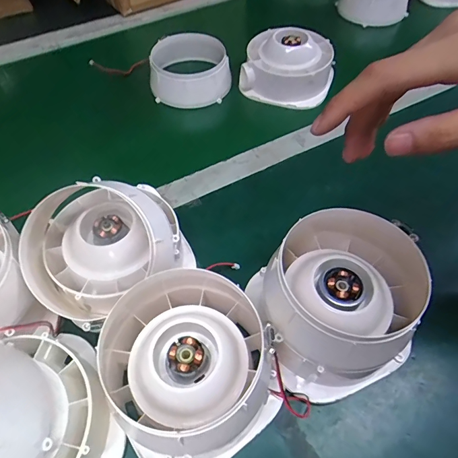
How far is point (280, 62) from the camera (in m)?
0.55
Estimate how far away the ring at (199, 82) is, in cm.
59.2
